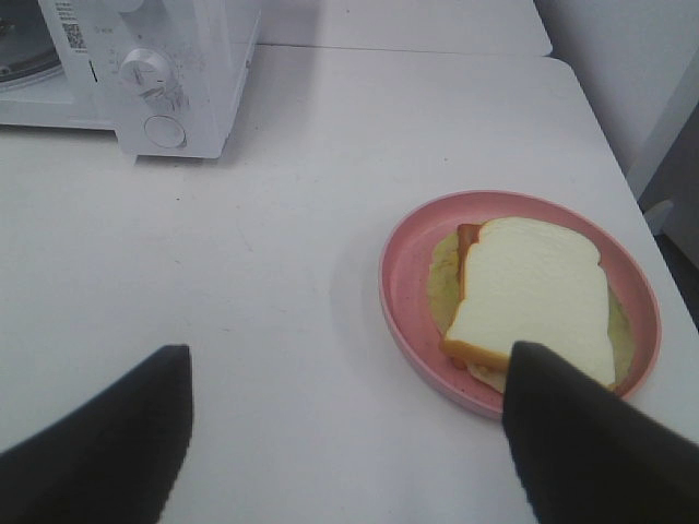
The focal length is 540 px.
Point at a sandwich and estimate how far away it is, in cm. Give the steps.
Pixel: (536, 290)
Opposite edges: (430, 307), (611, 298)
Apparent size = √((611 - 430)² + (307 - 298)²) = 181 px
Actual size ≈ 12.6 cm
Distance from the camera = focal length · actual size / apparent size = 540 · 12.6 / 181 = 37.6 cm
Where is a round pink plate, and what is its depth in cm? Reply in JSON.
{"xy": [394, 310], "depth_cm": 42.3}
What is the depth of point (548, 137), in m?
0.590
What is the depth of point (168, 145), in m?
0.510
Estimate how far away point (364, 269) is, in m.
0.459
